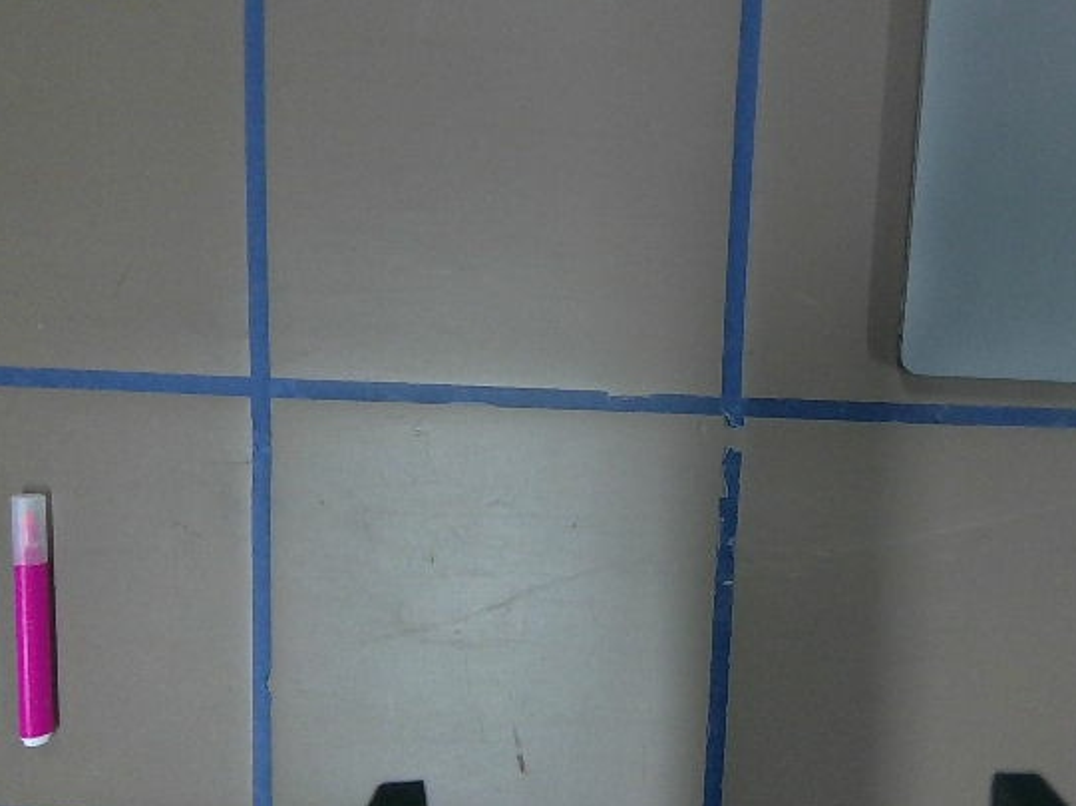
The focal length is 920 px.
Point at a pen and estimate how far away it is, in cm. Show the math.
Location: (30, 617)
Opposite edges: (30, 492), (39, 742)
Size in the image = √((39 − 30)² + (742 − 492)²) = 250 px
Real size ≈ 13.3 cm
Distance from the camera = focal length × real size / size in the image = 920 × 13.3 / 250 = 48.9 cm
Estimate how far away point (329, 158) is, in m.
0.455
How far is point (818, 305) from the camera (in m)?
0.460
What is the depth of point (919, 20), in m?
0.441
